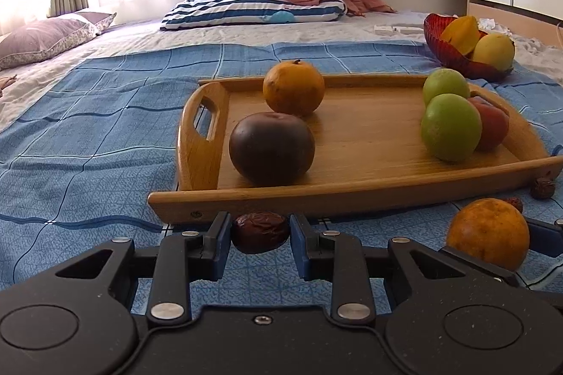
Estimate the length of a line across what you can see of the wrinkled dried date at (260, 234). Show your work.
Real span ≈ 1.7 cm
Endpoints: (259, 212), (261, 253)
Span in pixels = √((261 - 259)² + (253 - 212)²) = 41 px
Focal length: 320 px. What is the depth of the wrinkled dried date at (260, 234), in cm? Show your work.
Depth = focal length × real span / span in pixels = 320 × 1.7 / 41 = 13.3 cm
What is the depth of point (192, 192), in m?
0.202
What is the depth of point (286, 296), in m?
0.157
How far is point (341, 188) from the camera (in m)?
0.200
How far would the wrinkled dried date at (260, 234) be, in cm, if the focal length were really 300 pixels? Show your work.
Depth = focal length × real span / span in pixels = 300 × 1.7 / 41 = 12.4 cm
